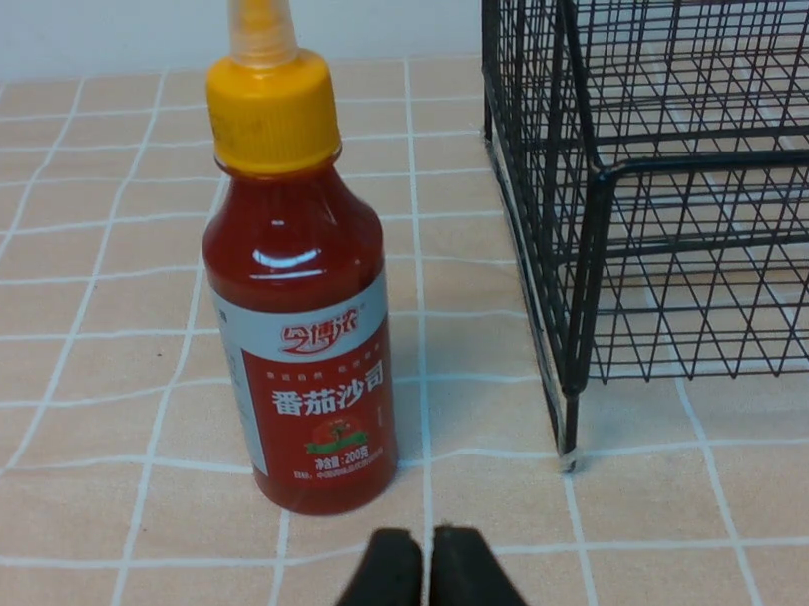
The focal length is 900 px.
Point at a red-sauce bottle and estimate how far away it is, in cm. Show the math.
Location: (294, 250)
Endpoints: (205, 263), (382, 248)
Apparent span = √((382 − 205)² + (263 − 248)²) = 178 px
Real span ≈ 4.8 cm
Depth = focal length × real span / apparent span = 900 × 4.8 / 178 = 24.3 cm
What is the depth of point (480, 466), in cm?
31.8
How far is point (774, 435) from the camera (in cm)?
32.8
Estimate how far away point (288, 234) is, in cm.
23.4
